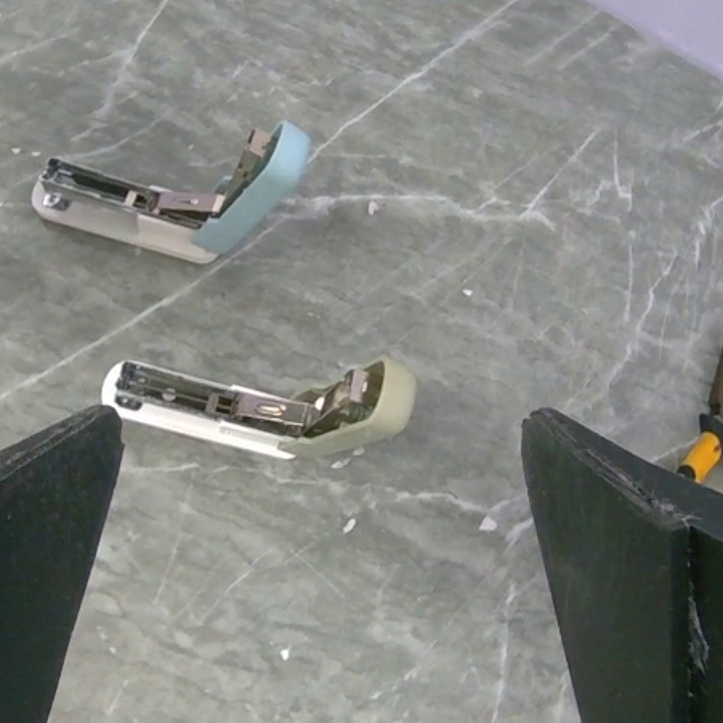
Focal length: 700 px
The lateral move that lines the hand up with the blue stapler at (169, 218) is 0.089 m to the left.
Only counting the approach direction, the blue stapler at (169, 218) is forward of the fingertip plane by 0.201 m.
